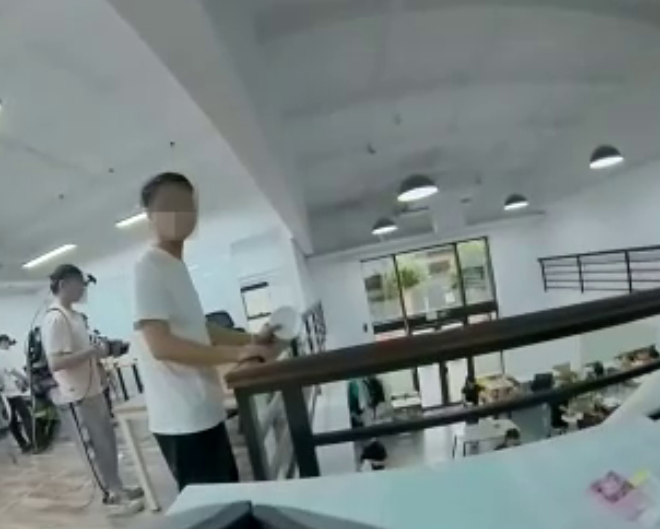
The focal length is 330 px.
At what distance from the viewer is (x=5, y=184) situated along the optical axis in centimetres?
309.0

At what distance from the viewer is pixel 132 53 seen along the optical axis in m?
2.479

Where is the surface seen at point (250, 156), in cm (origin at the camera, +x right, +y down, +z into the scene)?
(-49.8, -72.3, 214.6)

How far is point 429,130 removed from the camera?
17.080ft

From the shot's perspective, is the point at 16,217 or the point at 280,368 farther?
the point at 16,217

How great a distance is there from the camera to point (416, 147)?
5.627m

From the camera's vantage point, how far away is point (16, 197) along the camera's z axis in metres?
3.443

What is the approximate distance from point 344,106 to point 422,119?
4.229ft

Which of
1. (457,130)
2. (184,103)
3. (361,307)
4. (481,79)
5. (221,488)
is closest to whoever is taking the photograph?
(221,488)

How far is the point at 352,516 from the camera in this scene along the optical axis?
19.79 inches

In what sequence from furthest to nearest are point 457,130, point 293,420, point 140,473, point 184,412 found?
point 457,130, point 140,473, point 184,412, point 293,420

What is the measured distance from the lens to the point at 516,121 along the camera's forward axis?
5174mm

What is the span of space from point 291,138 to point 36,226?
4.505 m

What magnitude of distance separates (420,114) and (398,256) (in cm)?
266.2

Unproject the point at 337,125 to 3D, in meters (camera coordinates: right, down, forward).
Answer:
(0.146, -1.950, 4.717)

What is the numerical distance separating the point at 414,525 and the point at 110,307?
572.6 cm

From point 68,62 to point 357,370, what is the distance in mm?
3324

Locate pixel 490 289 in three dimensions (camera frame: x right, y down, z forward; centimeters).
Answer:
(320.4, 39.7, 652.5)

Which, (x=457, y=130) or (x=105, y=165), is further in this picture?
(x=457, y=130)

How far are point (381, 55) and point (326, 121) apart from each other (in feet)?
4.121

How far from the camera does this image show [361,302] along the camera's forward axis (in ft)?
21.327

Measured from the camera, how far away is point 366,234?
6.698 metres

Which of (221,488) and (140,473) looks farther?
(140,473)
